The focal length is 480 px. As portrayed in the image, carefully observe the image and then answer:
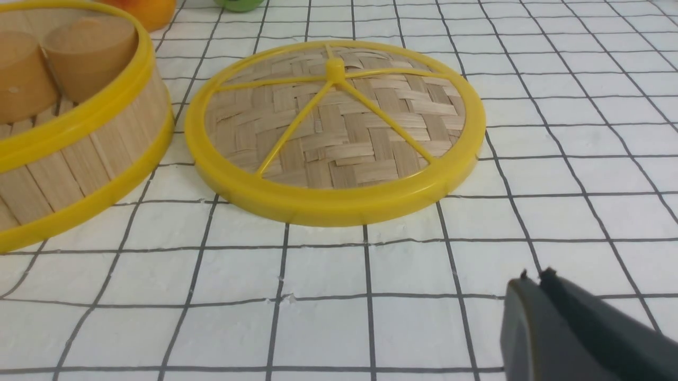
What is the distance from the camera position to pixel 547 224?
300mm

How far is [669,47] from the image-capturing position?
0.46 metres

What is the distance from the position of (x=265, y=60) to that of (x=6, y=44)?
0.19 meters

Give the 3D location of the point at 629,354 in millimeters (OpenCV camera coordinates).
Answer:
(55, 31, 92)

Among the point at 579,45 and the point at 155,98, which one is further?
the point at 579,45

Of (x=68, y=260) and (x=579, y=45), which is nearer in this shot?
(x=68, y=260)

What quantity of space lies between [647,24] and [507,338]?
51.6 cm

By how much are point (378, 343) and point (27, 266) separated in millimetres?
212

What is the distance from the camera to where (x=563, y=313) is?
0.342 ft

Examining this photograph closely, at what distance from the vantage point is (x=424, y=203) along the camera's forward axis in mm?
310

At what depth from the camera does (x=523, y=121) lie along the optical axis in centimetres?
38.0

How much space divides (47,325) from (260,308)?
0.11 meters

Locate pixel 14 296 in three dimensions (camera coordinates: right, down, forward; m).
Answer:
(-0.183, 0.058, 0.271)

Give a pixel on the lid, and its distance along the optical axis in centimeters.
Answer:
[334, 132], 32.8 centimeters

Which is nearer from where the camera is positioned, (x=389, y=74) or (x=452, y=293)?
(x=452, y=293)

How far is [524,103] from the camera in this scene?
0.40 meters

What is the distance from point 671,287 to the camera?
0.26m

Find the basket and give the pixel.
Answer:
(80, 153)

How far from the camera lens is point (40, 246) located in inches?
11.73
